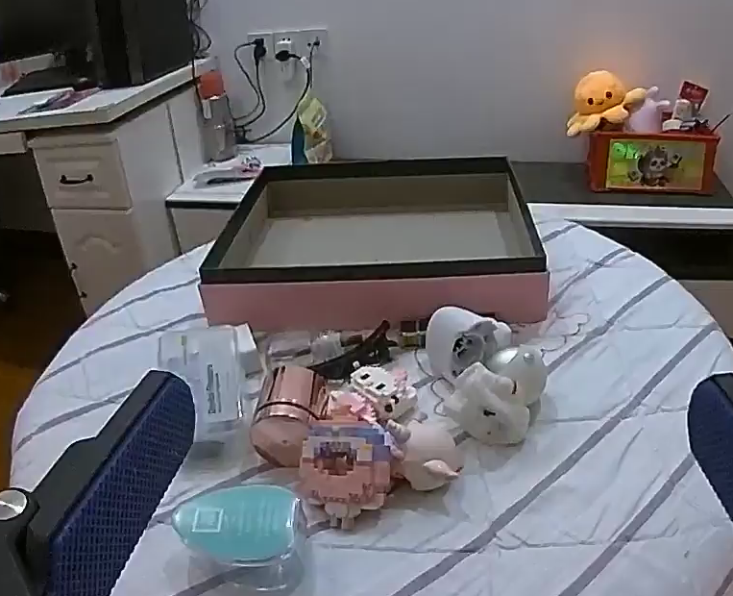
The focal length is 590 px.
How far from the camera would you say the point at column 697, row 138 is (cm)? About 122.6 centimetres
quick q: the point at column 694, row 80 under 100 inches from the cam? Yes
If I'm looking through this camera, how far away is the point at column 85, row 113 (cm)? About 123.3 centimetres
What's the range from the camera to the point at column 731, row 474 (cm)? About 8.6 centimetres
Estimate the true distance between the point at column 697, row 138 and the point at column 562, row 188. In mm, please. About 368 millimetres
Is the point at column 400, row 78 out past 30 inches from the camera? Yes
